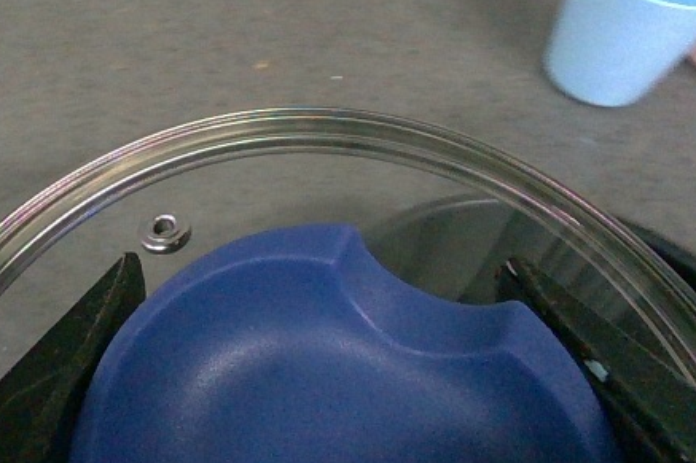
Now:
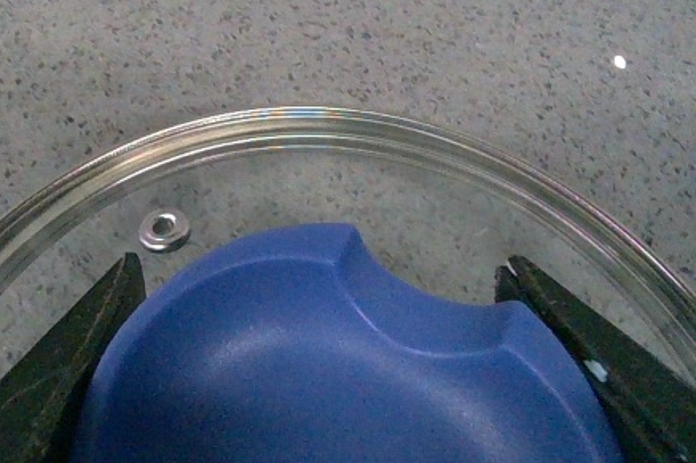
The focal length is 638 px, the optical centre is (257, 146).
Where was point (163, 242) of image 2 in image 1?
moved
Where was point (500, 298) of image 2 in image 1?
on the gripper
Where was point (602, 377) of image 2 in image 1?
on the gripper
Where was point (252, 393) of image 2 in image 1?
moved
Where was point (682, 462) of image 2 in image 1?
on the gripper
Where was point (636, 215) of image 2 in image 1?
hidden
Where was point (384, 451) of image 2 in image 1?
moved
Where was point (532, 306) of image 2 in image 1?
on the gripper
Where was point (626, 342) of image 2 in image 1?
on the gripper
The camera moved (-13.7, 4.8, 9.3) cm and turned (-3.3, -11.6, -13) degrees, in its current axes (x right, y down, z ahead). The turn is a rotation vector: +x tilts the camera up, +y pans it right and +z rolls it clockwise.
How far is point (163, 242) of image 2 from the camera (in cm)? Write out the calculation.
Same point in image 1: it moved, so can't triangulate
Depth by eye ≈ 14.9 cm
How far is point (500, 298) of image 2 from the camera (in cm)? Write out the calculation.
Same point in image 1: it moves with the camera, so can't triangulate
Depth by eye ≈ 10.0 cm
